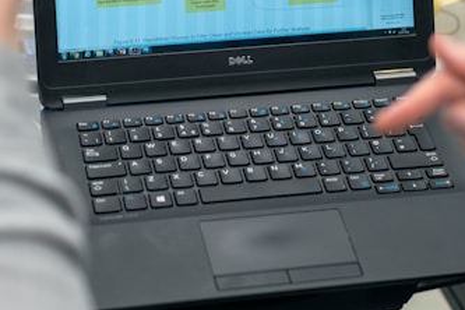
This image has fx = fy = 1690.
Q1. Let me know the depth of the keyboard key at (259, 190). Answer in m. A rough figure will do. Return JSON.
A1. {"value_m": 1.2}

Q2. I'm curious how long the keyboard key at (259, 190) is. Answer in m. A rough figure will do. Return JSON.
A2. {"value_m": 0.1}

